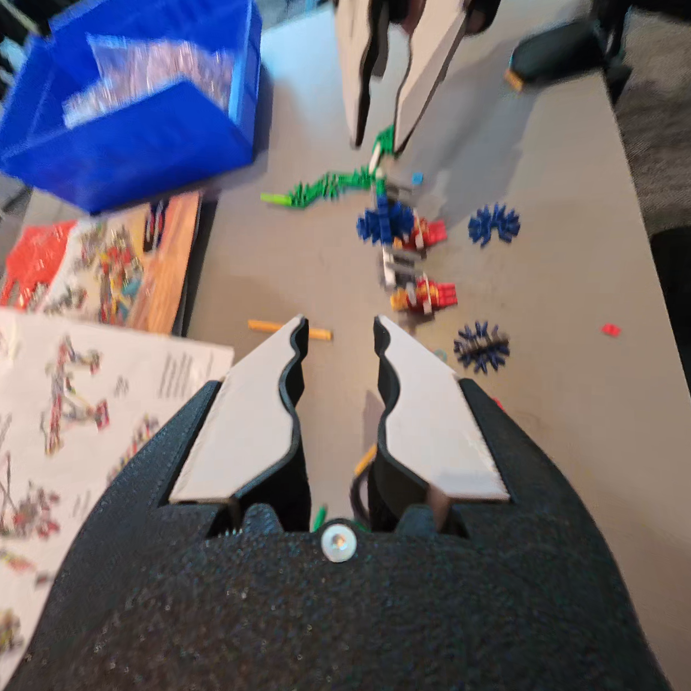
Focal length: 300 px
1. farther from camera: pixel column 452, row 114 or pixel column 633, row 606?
Pixel column 452, row 114
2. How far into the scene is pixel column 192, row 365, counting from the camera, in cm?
18.1 cm
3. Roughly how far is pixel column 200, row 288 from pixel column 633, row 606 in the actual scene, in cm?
40.9 cm
